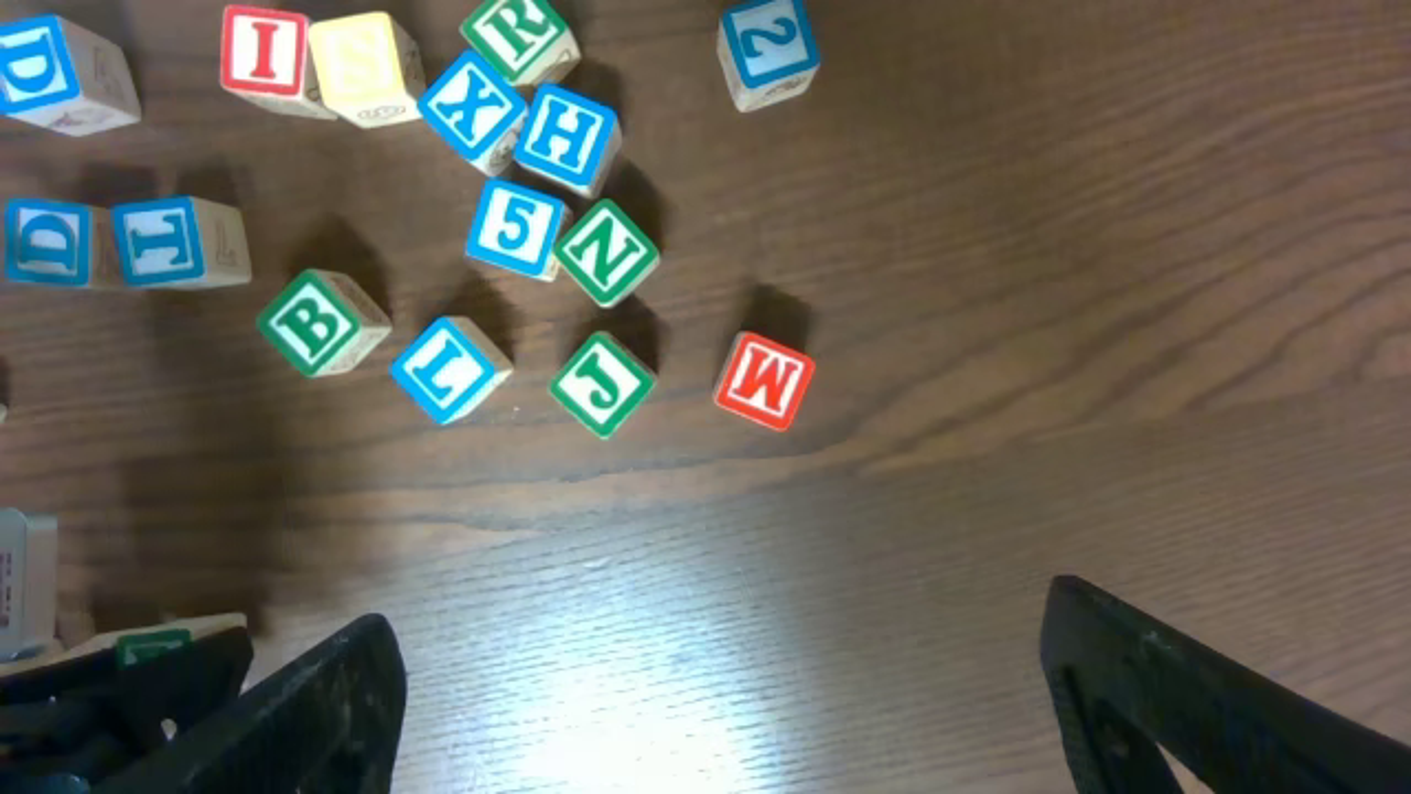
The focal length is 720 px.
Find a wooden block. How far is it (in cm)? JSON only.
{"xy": [67, 78], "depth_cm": 25.6}
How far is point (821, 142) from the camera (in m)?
0.29
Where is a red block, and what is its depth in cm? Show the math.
Location: (766, 376)
Endpoints: (726, 365), (803, 398)
Span in pixels = sqrt((803 - 726)^2 + (398 - 365)^2) = 84 px
Actual span ≈ 3.2 cm
Distance = focal length * actual span / span in pixels = 720 * 3.2 / 84 = 27.4 cm
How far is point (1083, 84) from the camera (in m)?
0.29
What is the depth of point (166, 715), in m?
0.23
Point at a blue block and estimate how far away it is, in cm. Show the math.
Location: (521, 217)
Endpoints: (477, 216), (555, 241)
Span in pixels = sqrt((555 - 477)^2 + (241 - 216)^2) = 82 px
Actual span ≈ 3.0 cm
Distance = focal length * actual span / span in pixels = 720 * 3.0 / 82 = 26.3 cm
